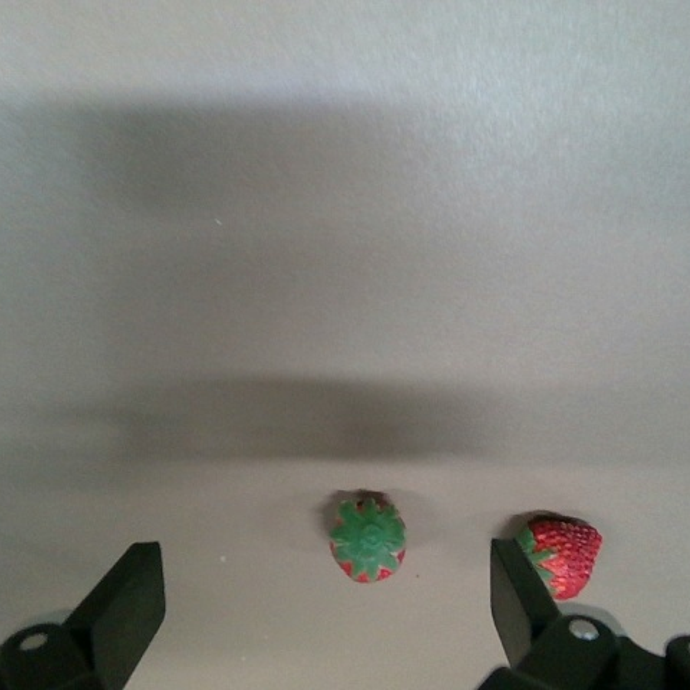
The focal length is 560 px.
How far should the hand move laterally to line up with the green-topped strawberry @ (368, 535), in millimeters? From here, 13 millimeters right.
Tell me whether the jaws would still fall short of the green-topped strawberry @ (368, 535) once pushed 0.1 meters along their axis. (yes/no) No
